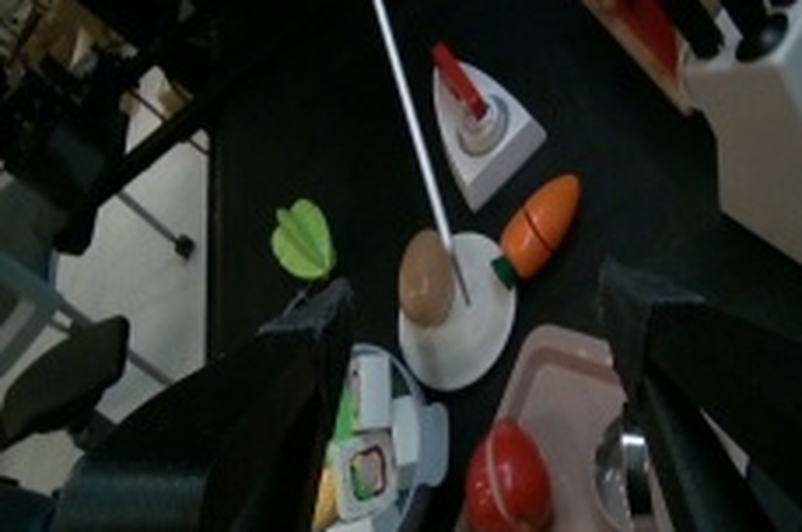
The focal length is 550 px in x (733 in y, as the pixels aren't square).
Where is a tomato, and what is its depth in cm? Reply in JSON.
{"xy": [509, 484], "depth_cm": 32.2}
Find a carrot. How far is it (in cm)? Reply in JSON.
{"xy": [537, 225], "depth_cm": 40.1}
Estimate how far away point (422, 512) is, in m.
0.358
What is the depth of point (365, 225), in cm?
52.0
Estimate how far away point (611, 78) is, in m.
0.461
